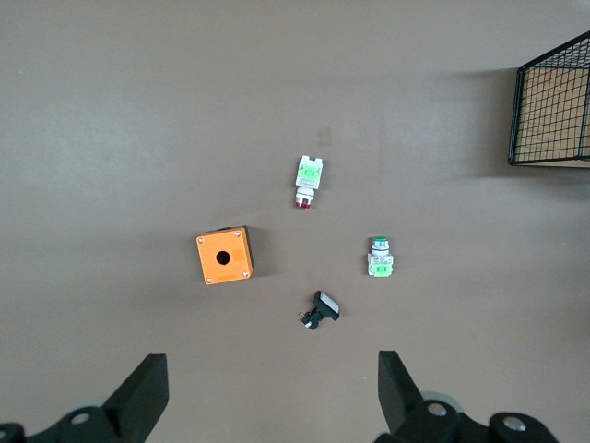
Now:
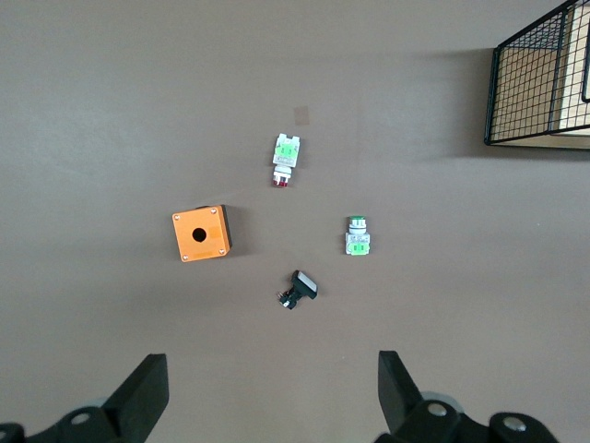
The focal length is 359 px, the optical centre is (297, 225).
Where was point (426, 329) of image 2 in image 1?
[449, 349]
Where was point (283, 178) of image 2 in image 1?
[306, 200]
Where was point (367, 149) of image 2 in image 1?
[390, 170]
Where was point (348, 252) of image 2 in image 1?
[370, 273]
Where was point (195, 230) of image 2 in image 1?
[219, 253]
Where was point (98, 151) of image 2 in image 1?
[122, 173]
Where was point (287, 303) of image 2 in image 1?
[309, 324]
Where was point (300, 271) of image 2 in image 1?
[322, 292]
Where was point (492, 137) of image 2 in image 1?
[517, 158]
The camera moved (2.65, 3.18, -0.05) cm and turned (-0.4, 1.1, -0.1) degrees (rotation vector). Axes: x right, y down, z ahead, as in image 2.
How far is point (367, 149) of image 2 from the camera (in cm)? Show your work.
Match in image 1: (390, 170)
Lens distortion: small
Corrected for the turn = (390, 170) rotated by (0.4, -1.1, 0.1) degrees = (383, 168)
Shift in y = 168 - 149 = 19 px
Pixels from centre = 168 - 225 = -57 px
Depth = (focal length * move down - pixels from centre * move ahead) / shift = (359 * 3.18 - (-57) * (-0.05)) / 19 = (1141.62 - 2.85) / 19 = 1138.77 / 19 = 59.9 cm
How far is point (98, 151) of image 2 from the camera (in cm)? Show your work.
Match in image 1: (122, 173)
Lens distortion: small
Corrected for the turn = (122, 173) rotated by (0.4, -1.1, 0.1) degrees = (113, 170)
Shift in y = 170 - 151 = 19 px
Pixels from centre = 170 - 225 = -55 px
Depth = (focal length * move down - pixels from centre * move ahead) / shift = (359 * 3.18 - (-55) * (-0.05)) / 19 = (1141.62 - 2.75) / 19 = 1138.87 / 19 = 59.9 cm
